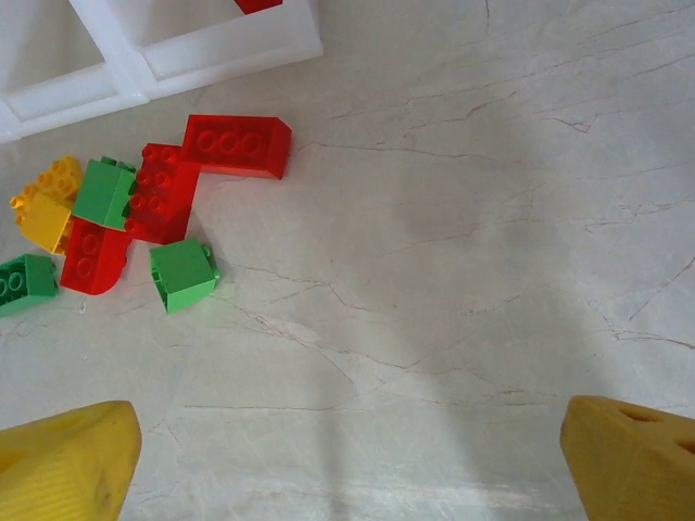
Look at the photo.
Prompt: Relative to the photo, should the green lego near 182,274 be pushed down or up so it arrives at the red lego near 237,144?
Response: up

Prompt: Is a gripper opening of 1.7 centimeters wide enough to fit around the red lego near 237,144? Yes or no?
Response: no

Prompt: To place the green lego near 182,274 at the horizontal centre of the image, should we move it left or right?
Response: right

